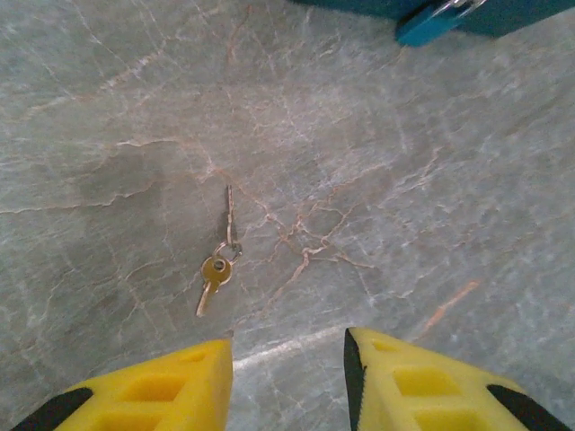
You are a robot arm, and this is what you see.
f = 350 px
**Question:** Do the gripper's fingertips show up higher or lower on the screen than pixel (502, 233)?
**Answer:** The gripper's fingertips are lower in the photo.

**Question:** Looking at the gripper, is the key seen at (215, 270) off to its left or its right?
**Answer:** Left.

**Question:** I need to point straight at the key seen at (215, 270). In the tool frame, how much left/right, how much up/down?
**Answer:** The gripper should go 35 mm to the left and 25 mm down.

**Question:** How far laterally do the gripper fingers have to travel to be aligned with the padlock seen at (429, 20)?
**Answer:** 72 mm to the right.

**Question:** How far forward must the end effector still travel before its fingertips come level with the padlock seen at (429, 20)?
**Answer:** 136 mm ahead.

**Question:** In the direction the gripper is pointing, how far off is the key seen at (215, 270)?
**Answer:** About 71 mm, forward only.

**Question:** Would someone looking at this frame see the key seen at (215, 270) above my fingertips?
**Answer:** Yes.

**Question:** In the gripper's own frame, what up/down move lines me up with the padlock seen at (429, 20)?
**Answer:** It's 84 mm up in the gripper's frame.

